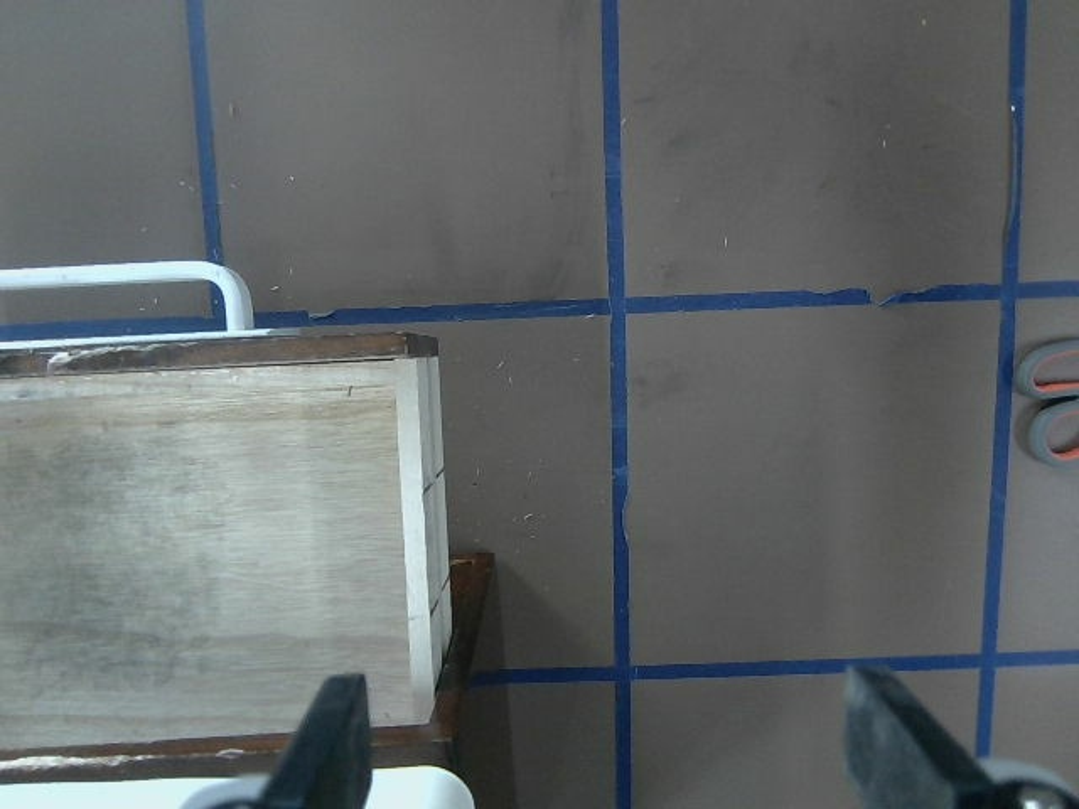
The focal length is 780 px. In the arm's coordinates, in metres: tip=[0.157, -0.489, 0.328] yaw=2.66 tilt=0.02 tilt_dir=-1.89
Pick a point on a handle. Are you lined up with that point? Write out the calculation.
Handle: at (152, 270)
Spot straight below the gripper: (568, 456)
Error right in the image ≈ -0.176 m
Error up in the image ≈ 0.106 m
Image right, in the arm's axes = (cos(yaw), sin(yaw)) = (cos(2.66), sin(2.66)) = (-0.886, 0.463)
Image up, in the arm's axes = (-sin(yaw), cos(yaw)) = (-0.463, -0.886)
Move = error right × image right + error up × image up = -0.176 × (-0.886, 0.463) + 0.106 × (-0.463, -0.886) = (0.107, -0.175) m
Goal = tip + move = (0.157, -0.489) + (0.107, -0.175) = (0.264, -0.664) m
Length of the move = √(0.107² + (-0.175)²) = 0.205 m
Lined up (within 0.02 m)? 0.205 ≥ 0.02, so no
